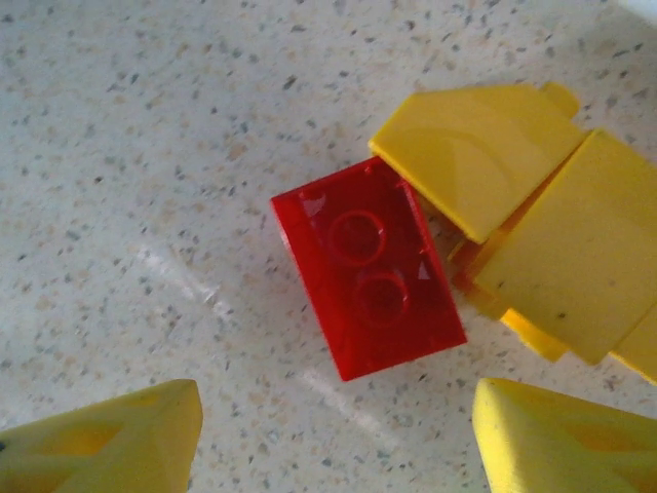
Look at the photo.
Looking at this photo, would you say the point at [330, 77] is nearer to the camera than the point at [491, 268]? Answer: no
What's the range from the camera to the point at [68, 258]? Report lengths in mm. Number only. Answer: 126
Give me the depth of the point at [338, 120]. Report lengths in mm. Number only. Answer: 112
Guess how far the point at [163, 339] is from the lens. Report lengths in mm. Number only. Answer: 127
Is the point at [568, 381] more distant from the camera than 150 millimetres? Answer: no
the camera and the point at [423, 403] less than 60 millimetres apart? Answer: no
